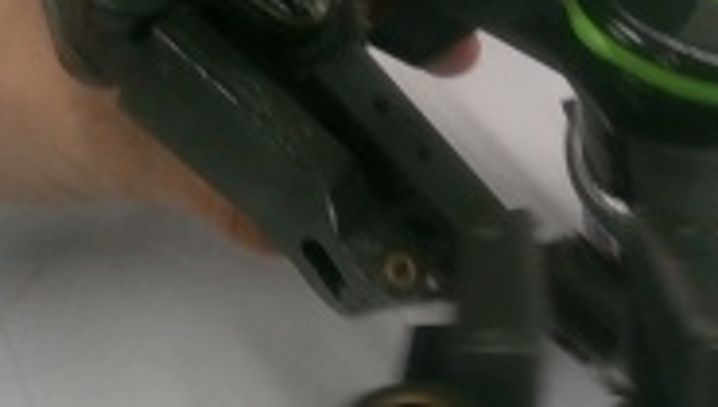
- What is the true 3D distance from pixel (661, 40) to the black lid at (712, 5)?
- 0.4 inches
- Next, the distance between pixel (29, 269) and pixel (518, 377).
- 8.3 inches
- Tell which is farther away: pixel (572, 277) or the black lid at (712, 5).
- pixel (572, 277)
